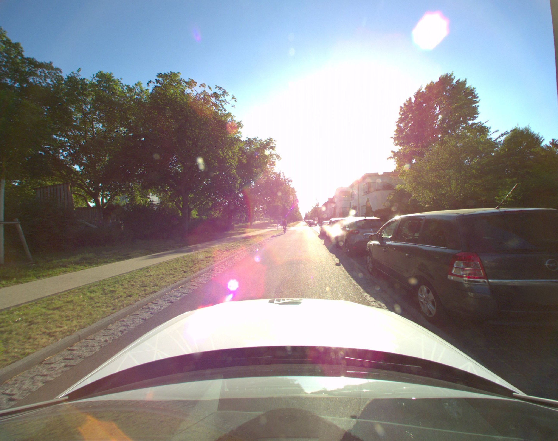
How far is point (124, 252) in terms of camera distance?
8923mm

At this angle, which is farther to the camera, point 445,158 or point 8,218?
point 445,158

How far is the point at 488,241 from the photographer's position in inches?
96.8

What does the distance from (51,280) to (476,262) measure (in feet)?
27.5

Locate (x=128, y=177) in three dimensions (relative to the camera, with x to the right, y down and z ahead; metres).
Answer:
(-10.57, -2.84, 14.32)

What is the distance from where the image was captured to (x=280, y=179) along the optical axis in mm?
34891

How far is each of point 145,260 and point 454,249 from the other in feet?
28.8

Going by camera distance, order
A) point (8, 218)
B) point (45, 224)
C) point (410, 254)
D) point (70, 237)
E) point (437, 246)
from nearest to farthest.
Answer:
point (437, 246)
point (410, 254)
point (8, 218)
point (45, 224)
point (70, 237)

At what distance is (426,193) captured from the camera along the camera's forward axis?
10494 millimetres

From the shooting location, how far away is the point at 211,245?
1234cm

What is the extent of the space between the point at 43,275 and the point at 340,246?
10.9 m

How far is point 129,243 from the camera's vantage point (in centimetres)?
1189

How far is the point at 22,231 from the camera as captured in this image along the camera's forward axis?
741 centimetres

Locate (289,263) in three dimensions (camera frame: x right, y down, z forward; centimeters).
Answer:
(21, 153, 729)

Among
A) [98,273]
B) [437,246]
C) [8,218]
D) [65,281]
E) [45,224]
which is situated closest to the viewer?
[437,246]

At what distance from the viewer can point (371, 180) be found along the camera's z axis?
97.0ft

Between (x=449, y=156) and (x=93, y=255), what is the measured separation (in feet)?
48.2

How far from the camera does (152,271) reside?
6.23 m

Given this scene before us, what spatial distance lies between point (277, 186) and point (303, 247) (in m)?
23.0

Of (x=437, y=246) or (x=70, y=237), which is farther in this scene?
(x=70, y=237)

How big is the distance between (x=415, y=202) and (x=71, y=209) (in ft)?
62.3

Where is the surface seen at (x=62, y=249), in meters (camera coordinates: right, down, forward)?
(-9.50, 1.30, 8.99)

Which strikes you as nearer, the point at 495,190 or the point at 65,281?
the point at 65,281
